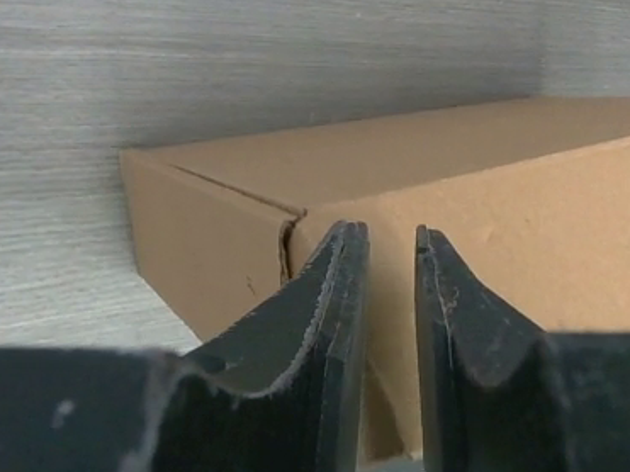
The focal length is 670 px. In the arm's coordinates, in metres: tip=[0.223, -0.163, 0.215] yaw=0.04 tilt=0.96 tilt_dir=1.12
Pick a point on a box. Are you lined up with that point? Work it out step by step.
Box: at (608, 214)
Spot straight below the gripper: (152, 175)
Offset right in the image: about 0.088 m
Offset up in the image: about -0.004 m
Image right, in the arm's axes = (cos(yaw), sin(yaw)) = (cos(0.04), sin(0.04)) = (0.999, 0.040)
Image up, in the arm's axes = (-sin(yaw), cos(yaw)) = (-0.040, 0.999)
Move = offset right * image right + offset up * image up = 0.088 * (0.999, 0.040) + (-0.004) * (-0.040, 0.999) = (0.088, 0.000) m
New position = tip + move = (0.223, -0.163) + (0.088, 0.000) = (0.311, -0.163) m
Length of the move = sqrt(0.088^2 + 0.000^2) = 0.088 m
Lined up (within 0.02 m)? 0.088 >= 0.02, so no
